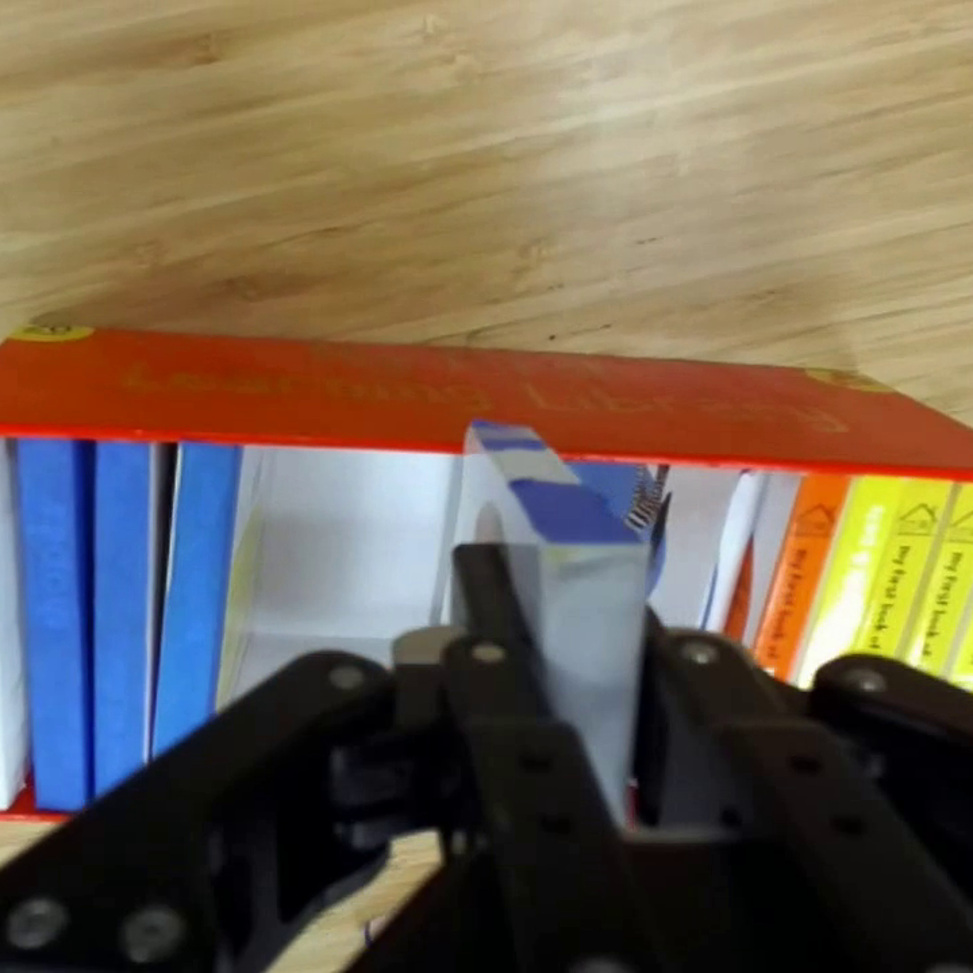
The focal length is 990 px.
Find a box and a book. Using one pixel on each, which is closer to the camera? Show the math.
Box: pixel (379, 403), depth ≈ 24.2 cm
Book: pixel (54, 461), depth ≈ 21.6 cm
Comparison: 21.6 < 24.2
Answer: book
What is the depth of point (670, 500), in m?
0.252
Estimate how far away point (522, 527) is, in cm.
13.9
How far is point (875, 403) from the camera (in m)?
0.281
